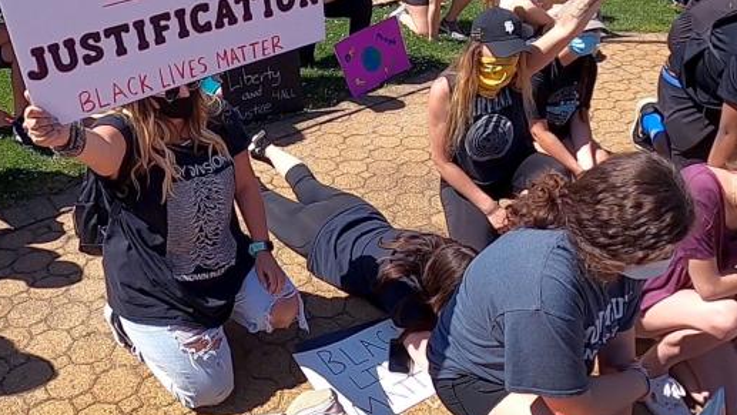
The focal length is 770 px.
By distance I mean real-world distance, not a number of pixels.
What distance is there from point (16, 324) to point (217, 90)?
171cm

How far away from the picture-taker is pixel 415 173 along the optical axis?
5511 mm

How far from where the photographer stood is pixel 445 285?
351 cm

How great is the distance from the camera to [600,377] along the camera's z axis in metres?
2.79

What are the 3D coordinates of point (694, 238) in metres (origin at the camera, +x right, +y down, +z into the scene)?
(1.23, 0.11, 2.99)

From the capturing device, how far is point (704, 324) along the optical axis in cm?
307

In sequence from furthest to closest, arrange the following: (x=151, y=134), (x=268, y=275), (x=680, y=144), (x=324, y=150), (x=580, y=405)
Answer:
(x=324, y=150), (x=680, y=144), (x=268, y=275), (x=151, y=134), (x=580, y=405)

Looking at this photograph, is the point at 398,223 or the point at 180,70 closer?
the point at 180,70

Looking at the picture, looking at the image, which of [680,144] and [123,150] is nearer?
[123,150]

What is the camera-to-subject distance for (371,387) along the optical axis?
142 inches

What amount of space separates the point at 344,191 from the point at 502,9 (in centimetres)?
177

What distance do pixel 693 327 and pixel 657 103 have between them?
246 cm

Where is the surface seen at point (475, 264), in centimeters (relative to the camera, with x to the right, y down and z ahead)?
(38, 20, 279)

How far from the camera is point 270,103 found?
6332 millimetres

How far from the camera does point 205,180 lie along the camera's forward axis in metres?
3.27

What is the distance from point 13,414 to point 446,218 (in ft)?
7.88

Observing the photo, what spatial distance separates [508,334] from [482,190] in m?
1.86

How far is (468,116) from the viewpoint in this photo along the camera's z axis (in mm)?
3972

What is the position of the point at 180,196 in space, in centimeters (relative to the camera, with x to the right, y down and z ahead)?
(-80, -5, 323)

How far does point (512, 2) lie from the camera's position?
452cm

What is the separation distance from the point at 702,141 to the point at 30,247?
4.15 m

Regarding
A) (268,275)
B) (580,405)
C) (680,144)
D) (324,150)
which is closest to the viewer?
(580,405)
